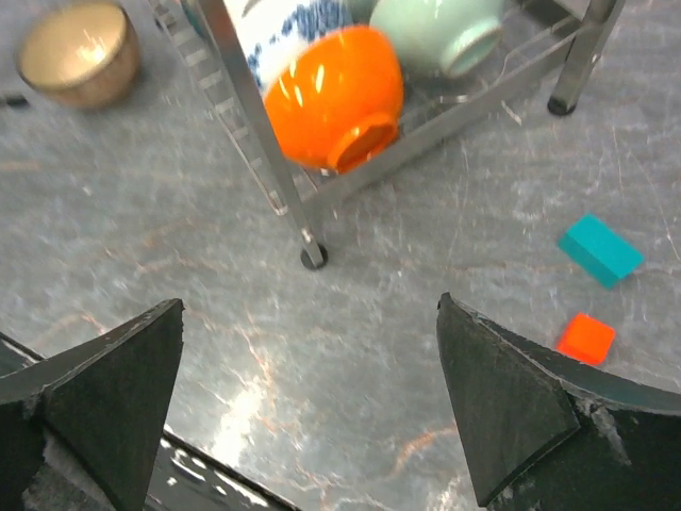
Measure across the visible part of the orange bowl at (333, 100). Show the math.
True size ~ 8.9 cm
Edges: (311, 46), (367, 158)
Apparent size = sqrt((367 - 311)**2 + (158 - 46)**2) = 125 px
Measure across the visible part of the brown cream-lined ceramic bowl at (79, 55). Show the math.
True size ~ 13.2 cm
Edges: (18, 54), (139, 54)
Apparent size = 139 - 18 = 121 px
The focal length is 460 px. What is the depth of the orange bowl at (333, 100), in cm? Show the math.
Distance from the camera = focal length * true size / apparent size = 460 * 8.9 / 125 = 32.8 cm
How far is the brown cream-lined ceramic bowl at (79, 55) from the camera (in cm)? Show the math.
Distance from the camera = focal length * true size / apparent size = 460 * 13.2 / 121 = 50.2 cm
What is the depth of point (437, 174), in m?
0.408
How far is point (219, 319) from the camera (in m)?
0.395
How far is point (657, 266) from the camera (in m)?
0.343
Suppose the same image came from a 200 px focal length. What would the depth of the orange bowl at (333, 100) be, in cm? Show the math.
Distance from the camera = focal length * true size / apparent size = 200 * 8.9 / 125 = 14.2 cm
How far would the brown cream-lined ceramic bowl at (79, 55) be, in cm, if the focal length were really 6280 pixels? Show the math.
Distance from the camera = focal length * true size / apparent size = 6280 * 13.2 / 121 = 685.1 cm
